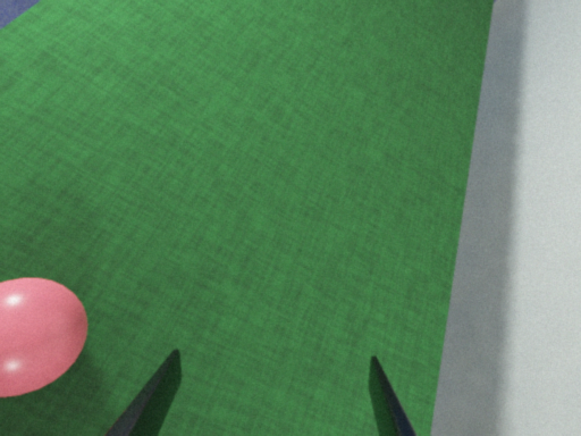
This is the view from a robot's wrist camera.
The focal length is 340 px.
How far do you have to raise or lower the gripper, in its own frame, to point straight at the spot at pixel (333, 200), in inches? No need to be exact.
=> Up 1 inch
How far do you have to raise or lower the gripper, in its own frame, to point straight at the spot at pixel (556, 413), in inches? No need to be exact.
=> Down 9 inches
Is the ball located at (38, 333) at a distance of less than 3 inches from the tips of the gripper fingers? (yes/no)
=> No
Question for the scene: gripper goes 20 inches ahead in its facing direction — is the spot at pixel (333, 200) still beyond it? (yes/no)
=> No
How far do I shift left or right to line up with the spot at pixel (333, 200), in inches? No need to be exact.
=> Right 2 inches
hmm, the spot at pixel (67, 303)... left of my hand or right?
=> Left
